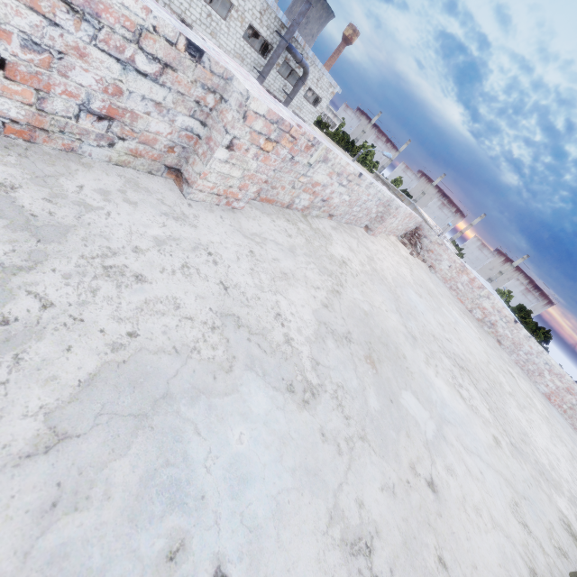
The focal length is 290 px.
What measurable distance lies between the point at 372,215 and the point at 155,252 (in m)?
4.83

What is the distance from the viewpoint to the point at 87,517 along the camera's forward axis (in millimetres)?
736

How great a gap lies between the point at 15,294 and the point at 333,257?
287 centimetres

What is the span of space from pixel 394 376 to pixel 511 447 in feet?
7.17

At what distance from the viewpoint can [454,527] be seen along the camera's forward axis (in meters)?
1.70

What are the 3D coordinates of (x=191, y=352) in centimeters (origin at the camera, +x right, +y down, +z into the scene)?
(-42, 28, 126)

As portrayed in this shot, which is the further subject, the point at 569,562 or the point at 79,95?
the point at 569,562

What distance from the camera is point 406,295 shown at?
184 inches

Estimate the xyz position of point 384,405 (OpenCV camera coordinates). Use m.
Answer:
(0.68, 0.83, 2.05)

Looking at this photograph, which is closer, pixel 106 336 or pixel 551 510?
pixel 106 336

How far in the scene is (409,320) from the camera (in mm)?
3877

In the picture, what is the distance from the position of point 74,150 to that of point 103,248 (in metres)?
0.68

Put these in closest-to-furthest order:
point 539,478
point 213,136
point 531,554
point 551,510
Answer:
point 213,136 < point 531,554 < point 551,510 < point 539,478

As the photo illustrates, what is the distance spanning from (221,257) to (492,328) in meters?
9.53

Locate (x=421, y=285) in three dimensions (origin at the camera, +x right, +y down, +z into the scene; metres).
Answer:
(2.87, -0.07, 6.23)

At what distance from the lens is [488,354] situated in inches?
247

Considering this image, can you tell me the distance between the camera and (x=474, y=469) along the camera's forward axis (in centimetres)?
236

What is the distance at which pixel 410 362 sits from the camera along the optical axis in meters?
2.91

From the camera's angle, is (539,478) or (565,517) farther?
(539,478)

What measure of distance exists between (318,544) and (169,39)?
7.52 feet

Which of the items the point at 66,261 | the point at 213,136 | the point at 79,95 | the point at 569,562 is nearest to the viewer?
the point at 66,261

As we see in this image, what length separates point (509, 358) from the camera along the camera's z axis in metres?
8.34

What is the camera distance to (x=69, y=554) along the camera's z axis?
2.23 ft
